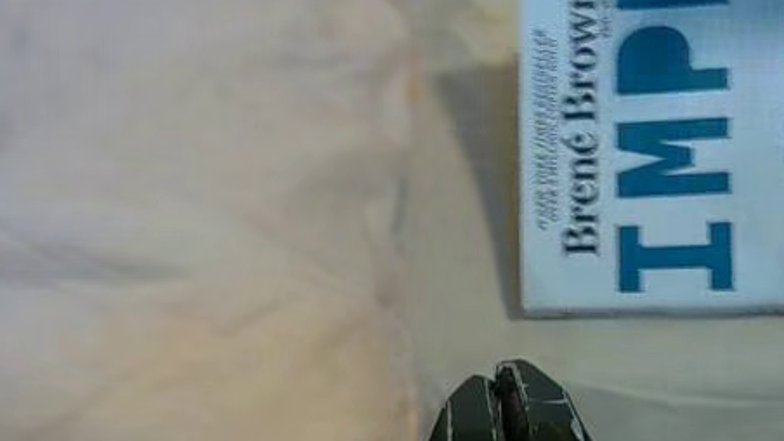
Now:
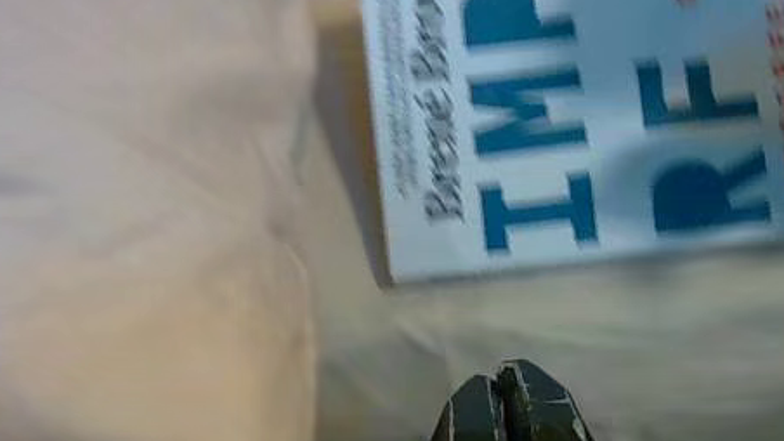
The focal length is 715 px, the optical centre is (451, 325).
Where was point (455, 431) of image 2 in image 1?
on the gripper
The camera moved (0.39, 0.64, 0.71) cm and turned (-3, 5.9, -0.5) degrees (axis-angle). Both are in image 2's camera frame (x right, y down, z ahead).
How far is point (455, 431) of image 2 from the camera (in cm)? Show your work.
Same point in image 1: it moves with the camera, so can't triangulate
Estimated depth ≈ 8.5 cm
